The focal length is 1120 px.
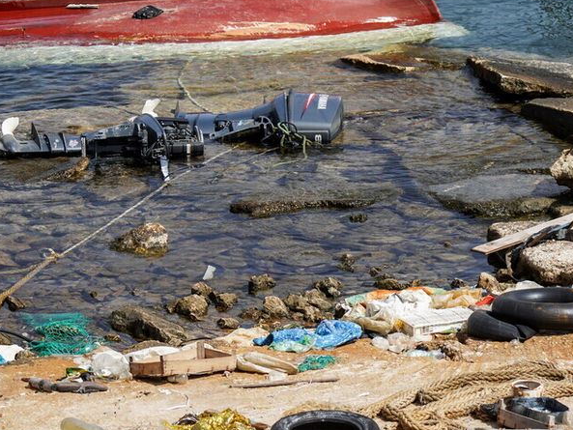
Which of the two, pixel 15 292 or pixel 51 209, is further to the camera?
pixel 51 209

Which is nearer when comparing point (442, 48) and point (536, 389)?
point (536, 389)

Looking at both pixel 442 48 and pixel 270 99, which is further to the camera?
pixel 442 48

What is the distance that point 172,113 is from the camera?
13386mm

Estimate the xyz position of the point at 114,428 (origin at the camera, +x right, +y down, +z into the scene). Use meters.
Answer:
(-0.94, 1.16, 6.11)

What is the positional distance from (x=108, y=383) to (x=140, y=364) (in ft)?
0.75

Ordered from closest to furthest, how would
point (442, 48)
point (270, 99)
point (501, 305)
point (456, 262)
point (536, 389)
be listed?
1. point (536, 389)
2. point (501, 305)
3. point (456, 262)
4. point (270, 99)
5. point (442, 48)

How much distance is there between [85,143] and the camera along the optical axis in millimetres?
12127

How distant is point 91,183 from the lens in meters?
11.6

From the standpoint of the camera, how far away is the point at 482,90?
50.5ft

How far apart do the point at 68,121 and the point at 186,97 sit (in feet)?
5.65

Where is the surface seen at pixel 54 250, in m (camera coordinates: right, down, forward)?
(-2.00, 0.31, 9.65)

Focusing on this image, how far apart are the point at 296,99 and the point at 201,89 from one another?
2459 mm

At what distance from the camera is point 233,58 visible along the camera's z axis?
17003mm

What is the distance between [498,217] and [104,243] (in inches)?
142

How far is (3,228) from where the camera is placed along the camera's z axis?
1018cm

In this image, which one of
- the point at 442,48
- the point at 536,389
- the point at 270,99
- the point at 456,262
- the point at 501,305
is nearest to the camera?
the point at 536,389

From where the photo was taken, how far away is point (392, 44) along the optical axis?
1799 centimetres

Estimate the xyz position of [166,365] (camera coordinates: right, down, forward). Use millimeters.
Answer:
(-732, 921, 6851)

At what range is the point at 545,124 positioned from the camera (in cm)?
1360

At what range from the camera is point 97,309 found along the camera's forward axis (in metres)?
8.46

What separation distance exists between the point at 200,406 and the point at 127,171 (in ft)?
19.1

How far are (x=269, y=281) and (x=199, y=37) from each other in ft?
31.6
